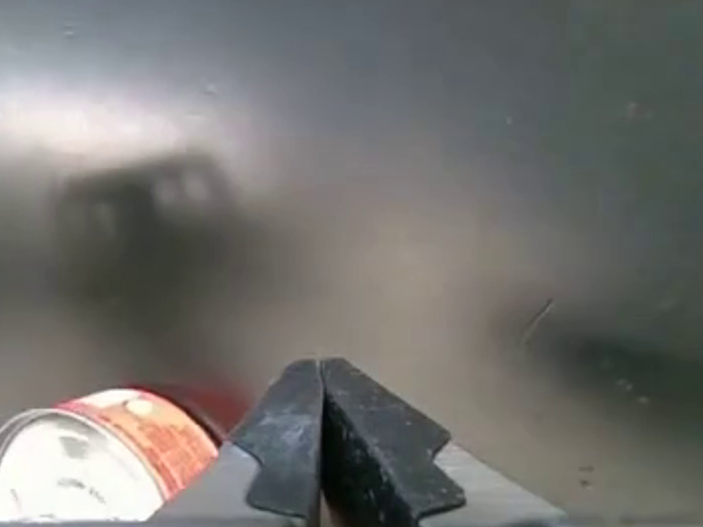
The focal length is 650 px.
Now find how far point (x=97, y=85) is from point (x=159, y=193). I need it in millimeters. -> ~45 mm
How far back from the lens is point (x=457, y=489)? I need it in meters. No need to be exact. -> ~0.06 m
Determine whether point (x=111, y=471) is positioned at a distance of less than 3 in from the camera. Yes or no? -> no
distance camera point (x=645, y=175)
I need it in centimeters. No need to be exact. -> ~15 cm
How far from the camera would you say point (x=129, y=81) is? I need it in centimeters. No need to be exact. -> ~20 cm
